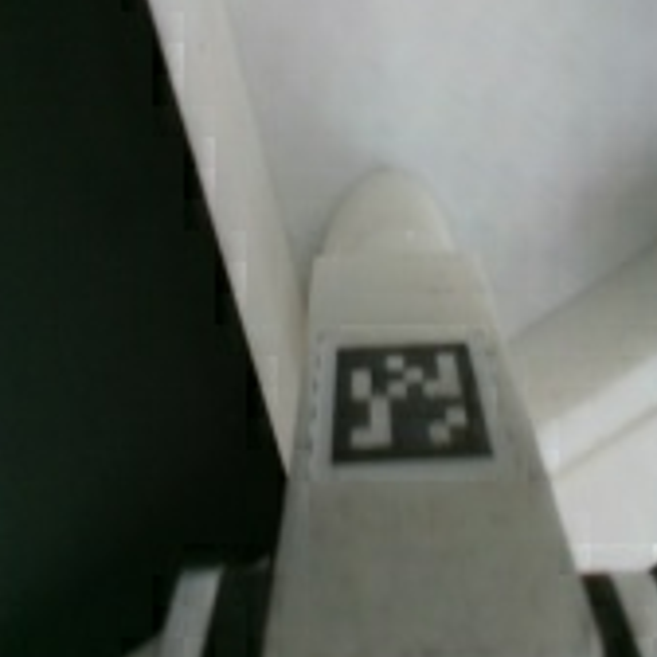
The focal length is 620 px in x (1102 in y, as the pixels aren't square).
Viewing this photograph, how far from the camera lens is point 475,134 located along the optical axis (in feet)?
0.466

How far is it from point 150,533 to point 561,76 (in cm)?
12.1

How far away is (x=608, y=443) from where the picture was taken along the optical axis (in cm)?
12.9

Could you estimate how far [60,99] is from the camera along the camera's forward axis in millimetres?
143

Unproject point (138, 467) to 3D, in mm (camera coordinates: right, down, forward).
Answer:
(-48, 20, 162)

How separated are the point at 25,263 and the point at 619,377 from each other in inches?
5.32

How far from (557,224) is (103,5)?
0.354 feet

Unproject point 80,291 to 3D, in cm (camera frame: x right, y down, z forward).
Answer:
(-5.9, -0.5, 15.2)

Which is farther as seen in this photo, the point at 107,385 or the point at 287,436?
the point at 107,385

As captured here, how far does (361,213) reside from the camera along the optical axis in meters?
0.134

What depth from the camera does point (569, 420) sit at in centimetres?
12.8

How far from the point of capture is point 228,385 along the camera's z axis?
157 mm

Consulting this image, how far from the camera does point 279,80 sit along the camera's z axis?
0.140 meters

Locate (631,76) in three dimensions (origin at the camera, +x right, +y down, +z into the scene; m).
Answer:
(0.071, -0.033, 0.138)

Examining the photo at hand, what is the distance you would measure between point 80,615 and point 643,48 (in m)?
0.163

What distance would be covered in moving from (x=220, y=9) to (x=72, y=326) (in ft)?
0.189

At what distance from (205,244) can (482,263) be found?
0.220ft

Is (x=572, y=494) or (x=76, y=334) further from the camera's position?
(x=76, y=334)

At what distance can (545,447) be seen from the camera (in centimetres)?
13.0

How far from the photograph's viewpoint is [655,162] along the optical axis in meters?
0.142
